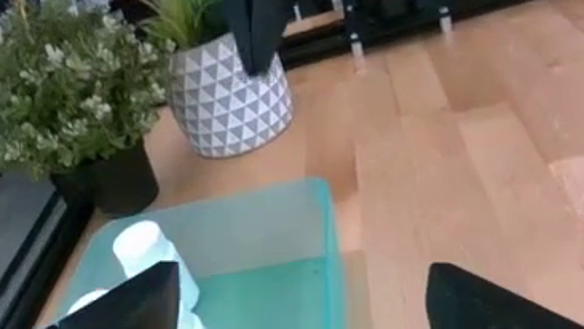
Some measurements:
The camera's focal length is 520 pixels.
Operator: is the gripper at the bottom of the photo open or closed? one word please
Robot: open
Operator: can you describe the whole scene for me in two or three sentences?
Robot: a see-through teal bin with some white, rounded objects in it sits on a light wooden surface. behind it there are two potted plants, one in a dark pot and one in a grey and white patterned pot. dark gripper fingers show along the bottom edge, and another dark object hangs into view at the top.
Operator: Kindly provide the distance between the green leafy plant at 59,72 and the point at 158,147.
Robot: Roughly 24.3cm
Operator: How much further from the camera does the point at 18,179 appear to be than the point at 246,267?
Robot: Roughly 250.9cm
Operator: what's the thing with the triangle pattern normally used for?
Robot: it's a pot for holding a plant.
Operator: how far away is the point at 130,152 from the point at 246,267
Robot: Roughly 17.5cm
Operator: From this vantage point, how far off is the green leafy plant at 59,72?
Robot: Roughly 39.9cm
